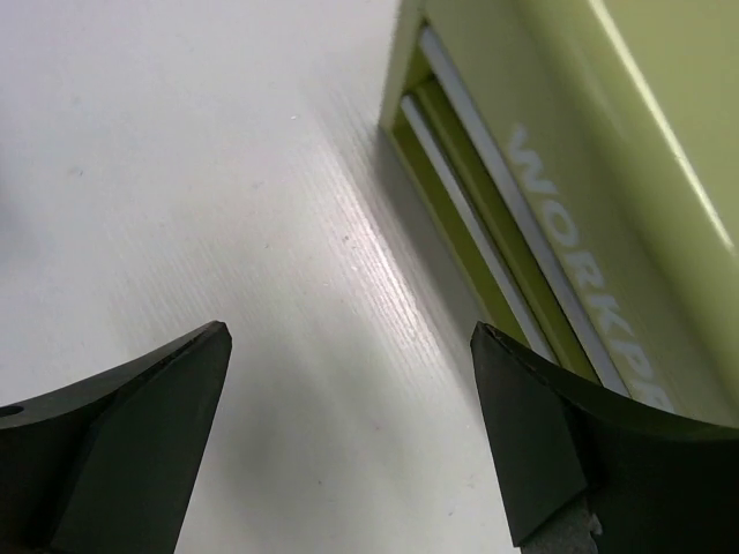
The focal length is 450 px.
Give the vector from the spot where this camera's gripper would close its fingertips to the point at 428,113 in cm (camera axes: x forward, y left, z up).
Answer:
(8.2, -3.7, 10.4)

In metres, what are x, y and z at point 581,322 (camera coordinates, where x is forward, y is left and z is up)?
(0.175, -0.082, -0.015)

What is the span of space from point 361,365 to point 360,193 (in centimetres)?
11.6

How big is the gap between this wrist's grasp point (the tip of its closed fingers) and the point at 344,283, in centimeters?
15.8

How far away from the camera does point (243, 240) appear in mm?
304

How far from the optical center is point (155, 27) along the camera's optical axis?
30.6cm

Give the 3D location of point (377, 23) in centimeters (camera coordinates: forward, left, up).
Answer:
(31.3, -0.5, 18.1)

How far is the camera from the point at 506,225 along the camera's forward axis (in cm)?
22.8

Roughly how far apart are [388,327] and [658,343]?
0.188 m

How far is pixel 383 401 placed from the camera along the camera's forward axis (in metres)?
0.304

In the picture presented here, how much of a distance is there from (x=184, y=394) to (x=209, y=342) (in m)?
0.021

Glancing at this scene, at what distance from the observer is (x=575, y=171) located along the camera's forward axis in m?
0.129

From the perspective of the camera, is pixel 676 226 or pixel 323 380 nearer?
pixel 676 226

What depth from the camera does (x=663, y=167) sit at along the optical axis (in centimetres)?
11.0

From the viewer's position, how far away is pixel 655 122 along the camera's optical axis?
109mm

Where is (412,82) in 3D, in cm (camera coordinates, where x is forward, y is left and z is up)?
(22.5, -2.1, 10.1)

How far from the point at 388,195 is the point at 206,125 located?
0.133 metres

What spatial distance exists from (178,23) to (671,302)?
1.105 ft

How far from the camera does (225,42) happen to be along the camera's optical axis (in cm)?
30.8

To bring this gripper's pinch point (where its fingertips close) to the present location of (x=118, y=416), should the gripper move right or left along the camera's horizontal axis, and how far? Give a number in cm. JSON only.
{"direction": "left", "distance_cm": 4.1}

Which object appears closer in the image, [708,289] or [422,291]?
[708,289]

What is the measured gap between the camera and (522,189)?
0.538ft

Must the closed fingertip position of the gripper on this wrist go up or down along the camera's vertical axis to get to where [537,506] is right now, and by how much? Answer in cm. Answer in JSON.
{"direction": "down", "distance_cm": 3.1}

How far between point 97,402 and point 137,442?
0.049ft

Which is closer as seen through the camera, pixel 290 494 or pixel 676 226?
pixel 676 226
